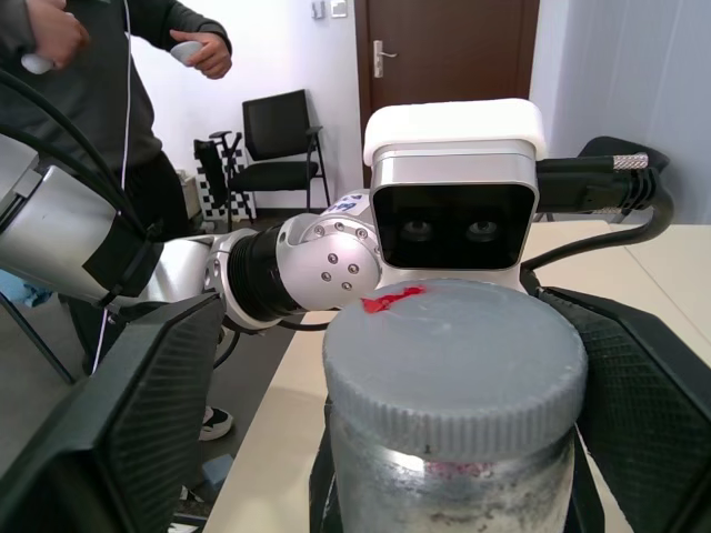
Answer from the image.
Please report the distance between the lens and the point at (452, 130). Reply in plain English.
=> 4.3 inches or so.
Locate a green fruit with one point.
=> There isn't a green fruit in this view.
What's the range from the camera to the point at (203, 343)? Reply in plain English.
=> Maybe 3.4 inches.
